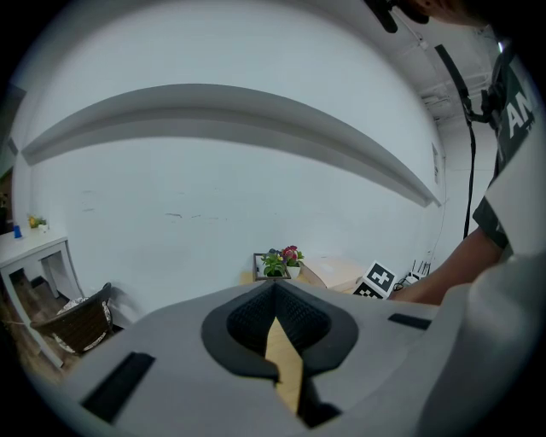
Relative to the camera, is the spot at pixel (x=361, y=265) farther off than the spot at pixel (x=270, y=253)? Answer yes or no. Answer: yes
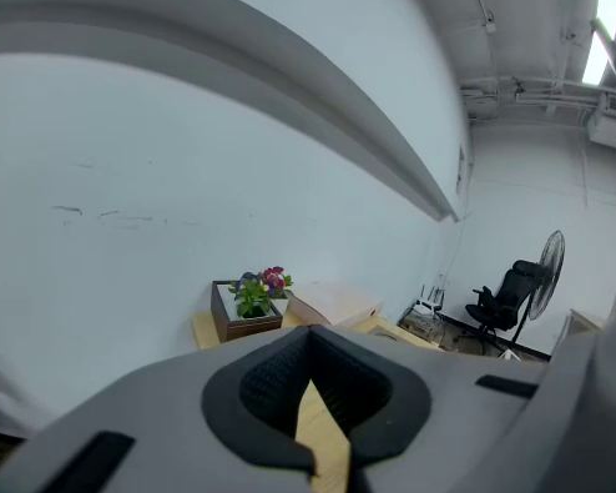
Relative to the camera, is the spot at pixel (x=337, y=69) farther off than the spot at pixel (x=402, y=275)? Answer yes or no. Answer: no
